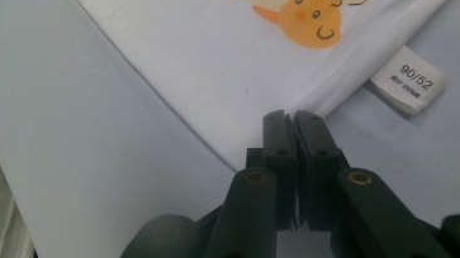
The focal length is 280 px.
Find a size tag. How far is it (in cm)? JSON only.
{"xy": [408, 80], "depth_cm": 11.3}
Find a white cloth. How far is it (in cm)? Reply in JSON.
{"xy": [226, 67], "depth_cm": 13.1}
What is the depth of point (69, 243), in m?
0.12
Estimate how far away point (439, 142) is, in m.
0.10
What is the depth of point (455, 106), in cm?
10.8
